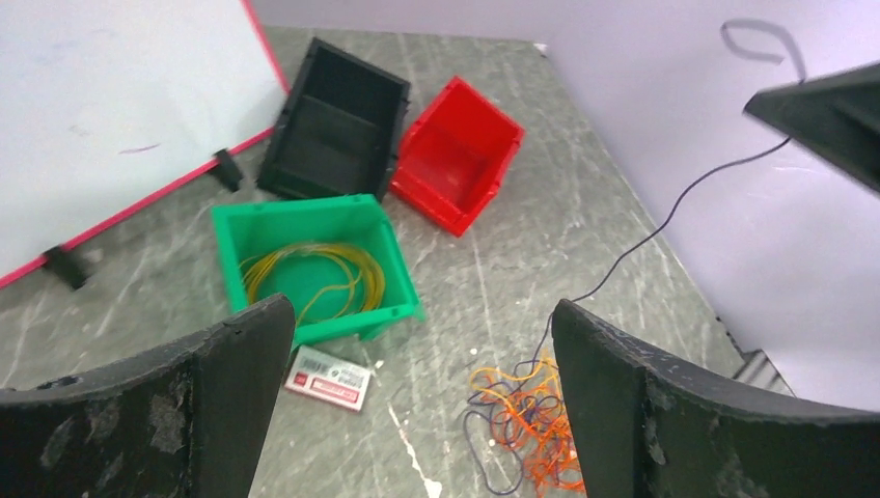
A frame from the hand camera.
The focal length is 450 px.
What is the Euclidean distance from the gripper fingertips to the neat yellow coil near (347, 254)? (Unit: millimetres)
319 mm
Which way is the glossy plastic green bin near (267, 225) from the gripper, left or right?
Left
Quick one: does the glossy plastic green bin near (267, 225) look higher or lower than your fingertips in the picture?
Higher
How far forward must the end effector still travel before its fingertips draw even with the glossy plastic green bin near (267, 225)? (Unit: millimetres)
178 mm
